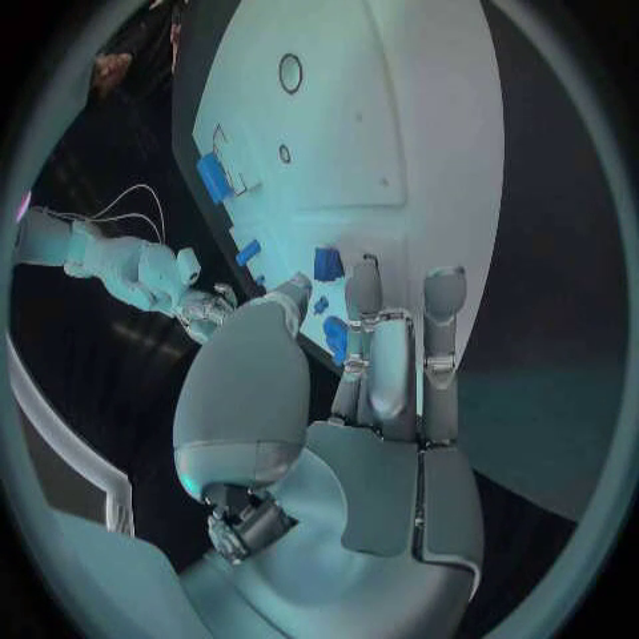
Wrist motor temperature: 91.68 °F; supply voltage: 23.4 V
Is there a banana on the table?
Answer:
No, there isn't.
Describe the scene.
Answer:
A grey robotic hand with thick fingers reaches over a pale table in a round, fisheye-like view. Several blue objects lie on the table near the fingertips, and two dark ring outlines are visible farther up. Another robotic arm and hand appear on the left against a dark background.
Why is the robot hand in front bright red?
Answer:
The robot hand in front is actually grey, not bright red.
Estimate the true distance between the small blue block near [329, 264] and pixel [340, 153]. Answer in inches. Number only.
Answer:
2.8
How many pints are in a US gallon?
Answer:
There are 8 pints in a US gallon.
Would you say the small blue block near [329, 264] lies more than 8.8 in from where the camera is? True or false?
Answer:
false
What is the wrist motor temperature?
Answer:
The wrist motor temperature is 91.68 °F.
